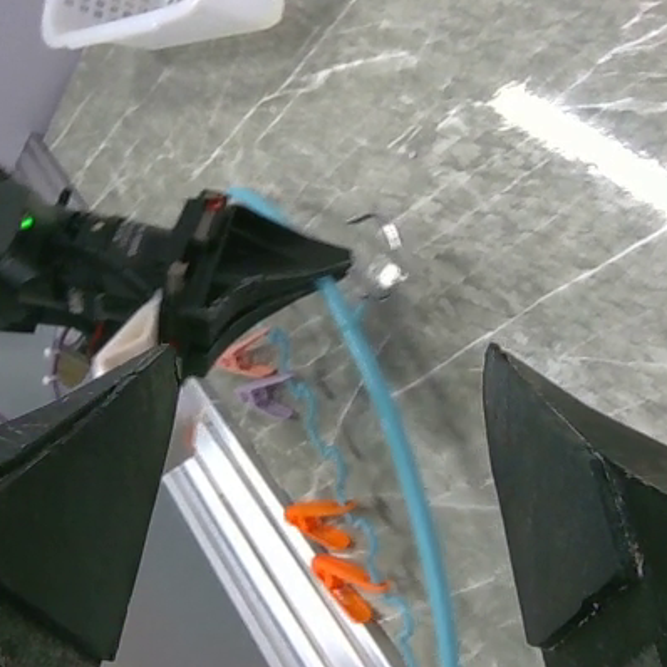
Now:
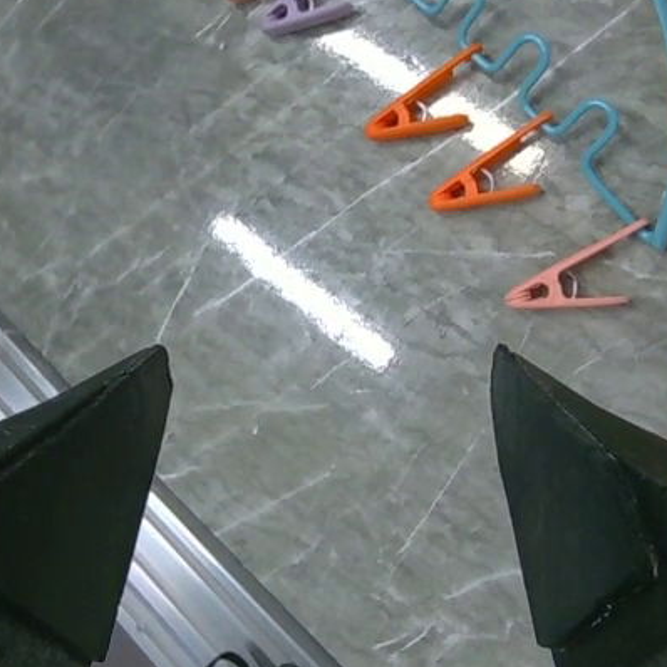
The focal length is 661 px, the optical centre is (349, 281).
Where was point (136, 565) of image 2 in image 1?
[303, 639]
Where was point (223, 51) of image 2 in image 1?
[413, 159]
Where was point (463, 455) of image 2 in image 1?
hidden
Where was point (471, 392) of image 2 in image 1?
hidden
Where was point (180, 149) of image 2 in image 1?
[369, 248]
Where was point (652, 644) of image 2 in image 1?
on the gripper
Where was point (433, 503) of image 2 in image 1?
hidden
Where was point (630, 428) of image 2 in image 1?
on the gripper
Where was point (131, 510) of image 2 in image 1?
on the gripper
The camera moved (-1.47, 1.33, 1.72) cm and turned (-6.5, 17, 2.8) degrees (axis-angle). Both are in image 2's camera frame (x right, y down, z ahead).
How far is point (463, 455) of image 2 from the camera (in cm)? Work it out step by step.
Match in image 1: hidden, so can't triangulate
Depth ≈ 36.2 cm
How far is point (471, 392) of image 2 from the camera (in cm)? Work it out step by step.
Match in image 1: hidden, so can't triangulate
Depth ≈ 36.1 cm
